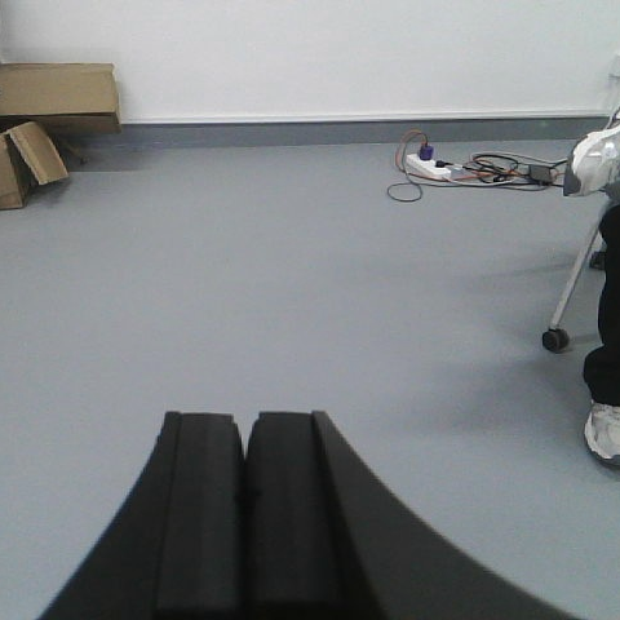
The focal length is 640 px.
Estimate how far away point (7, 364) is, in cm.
154.0
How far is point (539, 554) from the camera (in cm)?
113.5
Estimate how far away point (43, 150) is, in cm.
229.5
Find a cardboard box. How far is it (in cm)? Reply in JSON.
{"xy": [71, 97], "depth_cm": 232.0}
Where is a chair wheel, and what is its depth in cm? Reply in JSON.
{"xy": [553, 339], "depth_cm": 160.9}
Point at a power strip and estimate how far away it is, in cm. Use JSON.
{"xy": [416, 164], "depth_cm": 257.6}
